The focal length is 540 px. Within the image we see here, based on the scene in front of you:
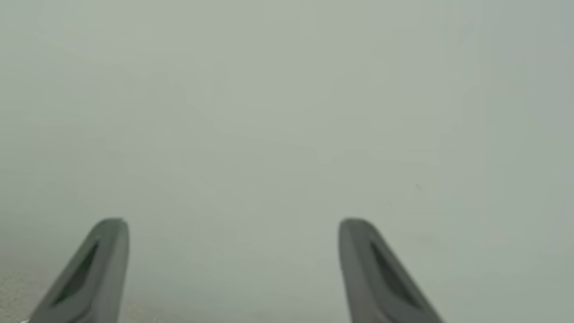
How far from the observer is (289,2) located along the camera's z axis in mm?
542

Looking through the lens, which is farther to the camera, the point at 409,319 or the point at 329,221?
the point at 329,221

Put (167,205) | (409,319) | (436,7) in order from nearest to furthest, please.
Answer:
(409,319) → (436,7) → (167,205)

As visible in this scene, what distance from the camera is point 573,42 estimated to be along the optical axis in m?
0.52

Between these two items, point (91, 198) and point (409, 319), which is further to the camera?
point (91, 198)

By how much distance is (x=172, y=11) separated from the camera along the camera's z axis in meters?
0.56

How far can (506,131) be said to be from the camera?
54.8 cm

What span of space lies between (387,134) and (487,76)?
106 millimetres

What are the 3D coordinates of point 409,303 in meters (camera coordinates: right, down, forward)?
(0.019, 0.023, 0.085)

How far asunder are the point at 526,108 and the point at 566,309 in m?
0.22

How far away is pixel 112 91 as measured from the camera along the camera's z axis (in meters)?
0.59

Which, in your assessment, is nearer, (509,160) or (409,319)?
(409,319)

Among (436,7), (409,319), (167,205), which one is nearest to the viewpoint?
(409,319)

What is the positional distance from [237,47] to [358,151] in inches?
6.55

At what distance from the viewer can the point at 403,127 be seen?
1.833 ft

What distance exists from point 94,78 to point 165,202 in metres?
0.16

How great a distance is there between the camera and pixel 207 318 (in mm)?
641

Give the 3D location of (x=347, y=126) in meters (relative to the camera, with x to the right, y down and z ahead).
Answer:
(0.061, -0.036, 0.565)

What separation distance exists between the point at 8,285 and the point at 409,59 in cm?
42.3

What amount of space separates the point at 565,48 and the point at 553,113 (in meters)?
0.06

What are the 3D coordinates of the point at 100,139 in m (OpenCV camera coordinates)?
(-0.217, -0.026, 0.602)

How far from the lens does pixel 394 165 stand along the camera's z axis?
0.57m

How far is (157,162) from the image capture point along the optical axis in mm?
600
